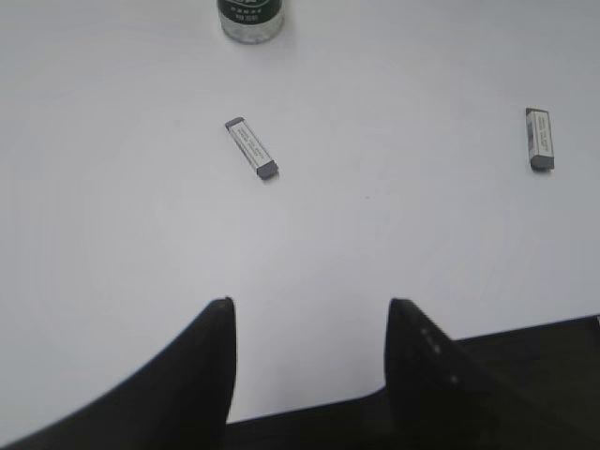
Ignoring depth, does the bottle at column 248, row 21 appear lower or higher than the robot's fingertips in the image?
higher

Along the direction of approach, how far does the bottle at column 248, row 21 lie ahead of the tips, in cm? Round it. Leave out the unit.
33

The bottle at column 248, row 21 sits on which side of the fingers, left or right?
left

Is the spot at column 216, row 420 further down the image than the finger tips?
yes

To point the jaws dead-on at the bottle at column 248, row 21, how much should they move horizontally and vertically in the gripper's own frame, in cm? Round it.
5 left; 8 up

